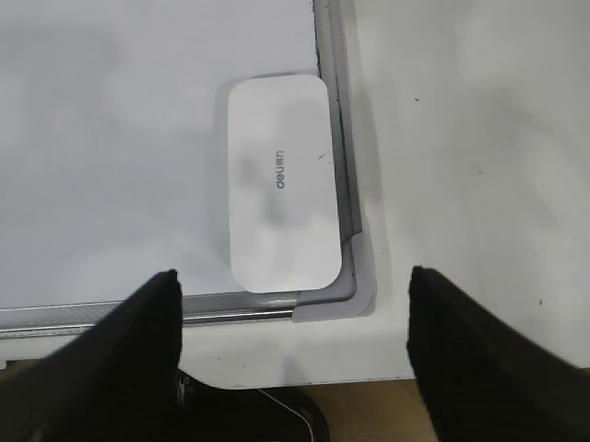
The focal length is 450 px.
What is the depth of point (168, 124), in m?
0.30
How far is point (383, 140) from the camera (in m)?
0.29
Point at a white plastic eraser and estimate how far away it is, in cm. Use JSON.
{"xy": [283, 204], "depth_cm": 24.7}
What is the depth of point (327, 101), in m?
0.27
